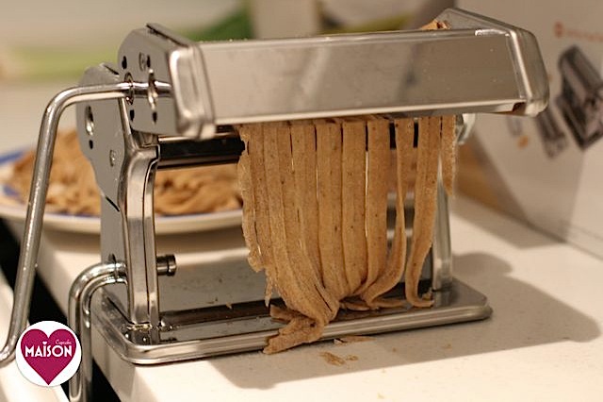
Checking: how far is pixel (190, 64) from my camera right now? Around 67.1 centimeters.
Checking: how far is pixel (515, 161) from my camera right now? Around 98.1 centimeters.
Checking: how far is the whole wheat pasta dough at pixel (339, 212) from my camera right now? Around 76.7 centimeters.
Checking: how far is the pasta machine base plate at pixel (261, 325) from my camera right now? Around 76.7 centimeters.
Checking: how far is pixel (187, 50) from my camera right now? Around 67.2 centimeters.
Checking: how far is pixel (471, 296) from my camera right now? Around 80.0 centimeters.
